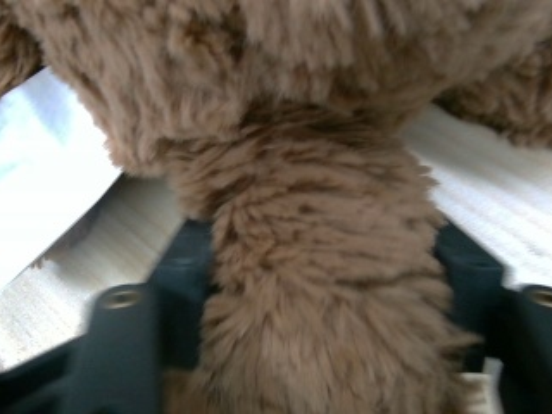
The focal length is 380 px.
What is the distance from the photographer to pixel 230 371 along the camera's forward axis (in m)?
0.066

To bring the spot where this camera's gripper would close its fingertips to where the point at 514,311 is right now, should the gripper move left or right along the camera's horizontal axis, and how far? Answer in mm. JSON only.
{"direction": "right", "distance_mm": 32}

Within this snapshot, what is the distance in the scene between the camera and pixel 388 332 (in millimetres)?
65

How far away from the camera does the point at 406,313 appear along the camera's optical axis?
2.68 inches

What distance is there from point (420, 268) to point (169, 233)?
9.3 centimetres

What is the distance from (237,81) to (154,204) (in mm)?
86

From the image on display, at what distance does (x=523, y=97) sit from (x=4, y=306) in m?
0.196

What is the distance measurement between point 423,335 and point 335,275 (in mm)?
19

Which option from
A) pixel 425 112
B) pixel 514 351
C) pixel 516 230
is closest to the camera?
pixel 514 351

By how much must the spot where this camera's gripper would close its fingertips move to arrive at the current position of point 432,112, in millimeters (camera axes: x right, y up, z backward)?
(50, 43, -31)

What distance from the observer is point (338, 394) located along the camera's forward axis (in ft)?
0.201

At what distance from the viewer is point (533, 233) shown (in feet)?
0.400

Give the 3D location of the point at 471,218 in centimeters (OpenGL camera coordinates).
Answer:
(6.7, -0.4, -12.7)

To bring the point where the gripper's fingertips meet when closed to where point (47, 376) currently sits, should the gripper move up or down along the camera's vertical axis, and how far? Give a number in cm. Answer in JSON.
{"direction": "down", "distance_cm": 2.2}

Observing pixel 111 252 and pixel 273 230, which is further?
pixel 111 252

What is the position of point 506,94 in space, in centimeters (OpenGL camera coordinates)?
(7.9, 3.9, -12.6)

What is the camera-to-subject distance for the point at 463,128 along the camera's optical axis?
0.139 metres

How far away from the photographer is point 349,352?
6.4 cm

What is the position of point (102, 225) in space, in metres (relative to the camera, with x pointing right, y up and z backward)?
(-0.066, -0.007, -0.143)

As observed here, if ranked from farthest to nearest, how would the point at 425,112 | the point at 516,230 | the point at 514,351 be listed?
the point at 425,112 → the point at 516,230 → the point at 514,351

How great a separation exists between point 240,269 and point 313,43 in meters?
0.043

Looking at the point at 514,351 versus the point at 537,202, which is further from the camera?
the point at 537,202

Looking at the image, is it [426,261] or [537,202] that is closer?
[426,261]

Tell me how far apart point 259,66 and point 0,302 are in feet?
0.438

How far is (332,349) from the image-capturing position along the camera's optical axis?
0.064m

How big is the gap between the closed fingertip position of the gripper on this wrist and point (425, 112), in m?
0.071

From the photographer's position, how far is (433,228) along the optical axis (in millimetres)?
81
